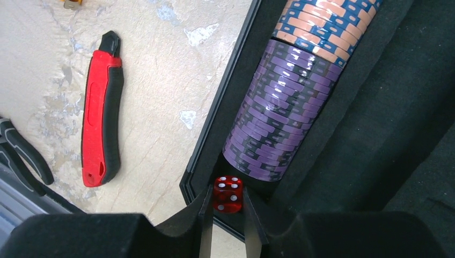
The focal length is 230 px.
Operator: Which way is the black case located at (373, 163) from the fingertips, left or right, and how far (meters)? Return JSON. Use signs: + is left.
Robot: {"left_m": -0.086}
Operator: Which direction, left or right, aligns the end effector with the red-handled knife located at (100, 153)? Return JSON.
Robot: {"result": "left"}
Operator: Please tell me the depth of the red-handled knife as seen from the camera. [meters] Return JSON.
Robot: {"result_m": 0.233}
